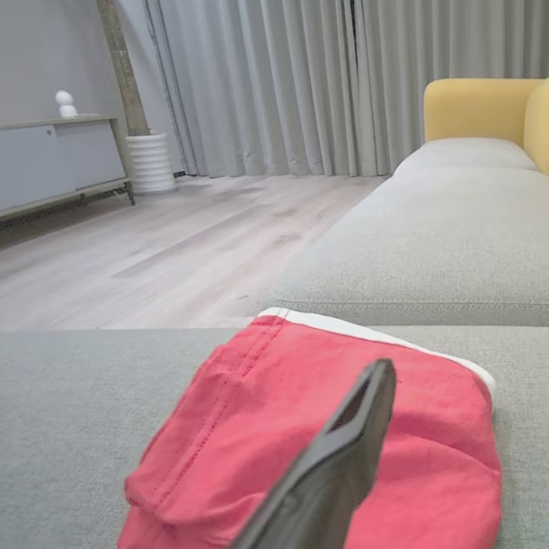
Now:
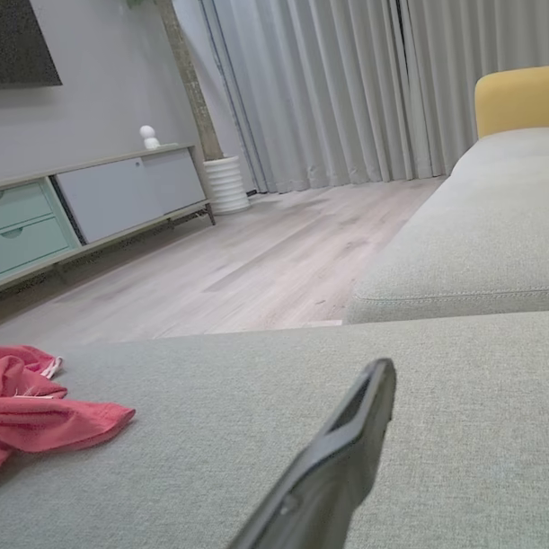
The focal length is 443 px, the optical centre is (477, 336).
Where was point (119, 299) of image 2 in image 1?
[13, 279]
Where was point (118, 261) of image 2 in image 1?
[17, 237]
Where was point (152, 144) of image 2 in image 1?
[68, 112]
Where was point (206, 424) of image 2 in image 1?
[62, 436]
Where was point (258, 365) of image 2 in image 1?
[138, 369]
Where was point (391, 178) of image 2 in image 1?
[333, 172]
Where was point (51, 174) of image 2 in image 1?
out of view
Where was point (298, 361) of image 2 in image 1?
[184, 367]
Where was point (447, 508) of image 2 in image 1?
hidden
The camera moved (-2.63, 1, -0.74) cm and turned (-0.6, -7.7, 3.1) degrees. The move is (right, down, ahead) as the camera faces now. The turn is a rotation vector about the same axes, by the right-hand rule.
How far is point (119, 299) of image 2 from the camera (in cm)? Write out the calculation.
In image 1: (13, 279)
Lens distortion: too large to triangulate
Depth by eye ≈ 172.7 cm
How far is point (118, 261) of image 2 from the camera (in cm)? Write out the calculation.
In image 1: (17, 237)
Lens distortion: too large to triangulate
Depth by eye ≈ 226.6 cm
